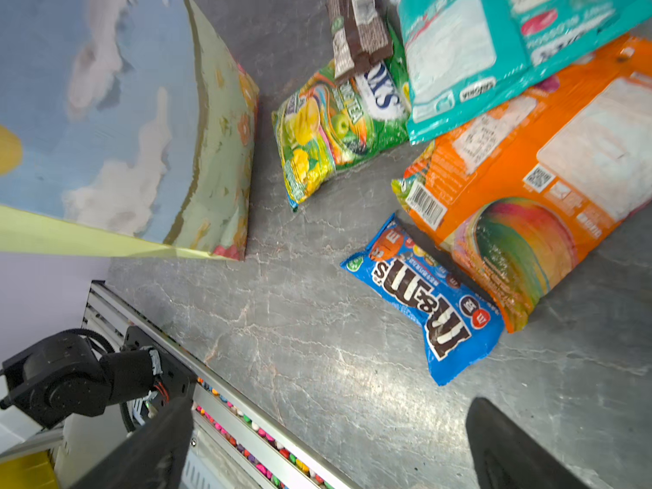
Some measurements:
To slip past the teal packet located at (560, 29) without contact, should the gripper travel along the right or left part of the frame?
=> left
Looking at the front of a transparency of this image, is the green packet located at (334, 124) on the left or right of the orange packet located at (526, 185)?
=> left
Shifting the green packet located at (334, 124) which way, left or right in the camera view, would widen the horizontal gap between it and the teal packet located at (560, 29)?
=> left
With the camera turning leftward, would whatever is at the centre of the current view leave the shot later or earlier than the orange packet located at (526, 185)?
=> later
